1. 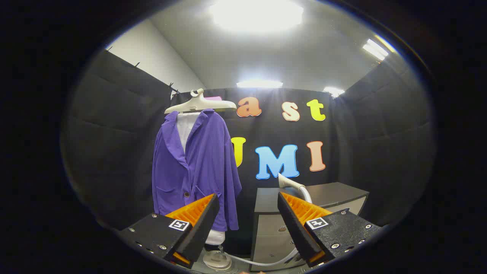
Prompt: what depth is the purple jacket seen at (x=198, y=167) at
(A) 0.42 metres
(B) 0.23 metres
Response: A

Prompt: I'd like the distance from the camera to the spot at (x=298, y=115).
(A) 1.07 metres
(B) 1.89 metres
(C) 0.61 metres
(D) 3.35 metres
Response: A

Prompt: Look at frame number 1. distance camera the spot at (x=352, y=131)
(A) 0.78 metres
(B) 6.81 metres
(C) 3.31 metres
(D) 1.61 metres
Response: A

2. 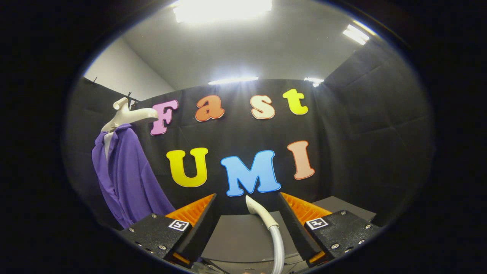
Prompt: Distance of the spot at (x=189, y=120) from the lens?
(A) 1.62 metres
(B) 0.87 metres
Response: B

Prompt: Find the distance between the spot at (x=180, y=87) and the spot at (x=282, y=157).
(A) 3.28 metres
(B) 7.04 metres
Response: A

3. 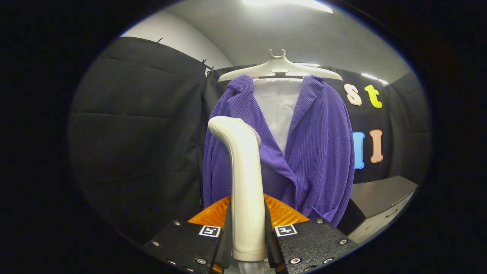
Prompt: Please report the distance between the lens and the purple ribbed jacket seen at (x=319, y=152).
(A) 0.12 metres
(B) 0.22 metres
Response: B

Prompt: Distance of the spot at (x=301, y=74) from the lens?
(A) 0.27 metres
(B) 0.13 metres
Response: A

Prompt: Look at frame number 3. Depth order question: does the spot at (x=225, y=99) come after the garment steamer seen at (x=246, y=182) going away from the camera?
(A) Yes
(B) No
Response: A

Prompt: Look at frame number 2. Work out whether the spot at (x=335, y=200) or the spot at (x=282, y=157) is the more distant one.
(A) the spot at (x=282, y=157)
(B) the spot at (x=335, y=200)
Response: A

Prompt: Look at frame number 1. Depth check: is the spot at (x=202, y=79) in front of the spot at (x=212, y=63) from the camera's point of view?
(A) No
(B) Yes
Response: A

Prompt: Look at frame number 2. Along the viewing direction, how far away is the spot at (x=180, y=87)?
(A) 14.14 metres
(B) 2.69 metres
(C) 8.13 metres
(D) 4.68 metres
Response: B

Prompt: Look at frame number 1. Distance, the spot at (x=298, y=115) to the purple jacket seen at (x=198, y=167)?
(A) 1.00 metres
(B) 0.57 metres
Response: A

